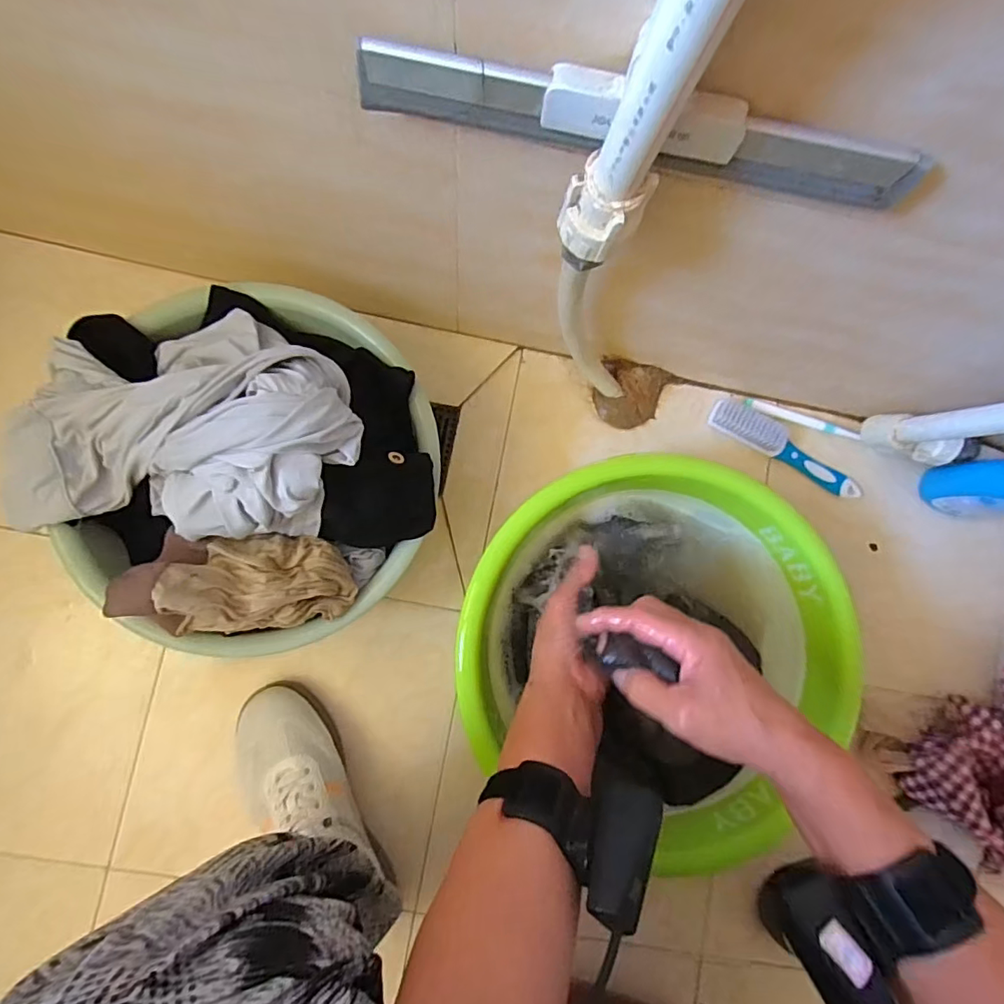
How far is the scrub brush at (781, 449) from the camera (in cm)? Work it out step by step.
Edge pixels: (712, 408), (861, 491)
Actual size across the view ≈ 19.2 cm
Size in the image = √((861 - 712)² + (491 - 408)²) = 171 px
Focal length ≈ 520 px
Depth = focal length × actual size / size in the image = 520 × 19.2 / 171 = 58.4 cm
